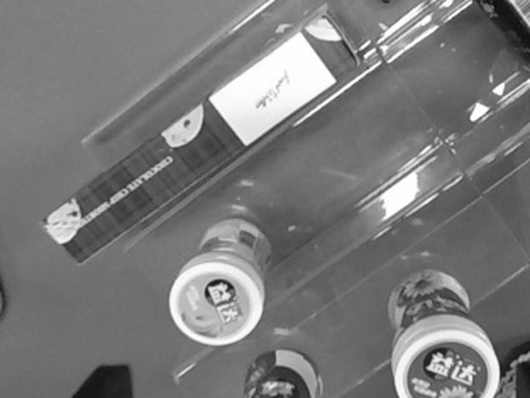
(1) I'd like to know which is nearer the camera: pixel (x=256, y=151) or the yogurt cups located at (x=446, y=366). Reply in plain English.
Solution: Of pixel (x=256, y=151) and the yogurt cups located at (x=446, y=366), the shallower in depth is the yogurt cups located at (x=446, y=366).
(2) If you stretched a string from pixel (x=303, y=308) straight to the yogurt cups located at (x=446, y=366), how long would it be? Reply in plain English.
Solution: distance from pixel (x=303, y=308) to the yogurt cups located at (x=446, y=366) is roughly 25.0 cm
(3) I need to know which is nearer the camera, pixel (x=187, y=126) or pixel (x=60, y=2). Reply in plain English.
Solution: Of pixel (x=187, y=126) and pixel (x=60, y=2), the camera is closer to pixel (x=187, y=126).
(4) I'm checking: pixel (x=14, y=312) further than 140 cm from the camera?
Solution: Nope
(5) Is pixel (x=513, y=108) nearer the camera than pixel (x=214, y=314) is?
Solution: Nope
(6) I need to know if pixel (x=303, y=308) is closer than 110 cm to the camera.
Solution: Yep
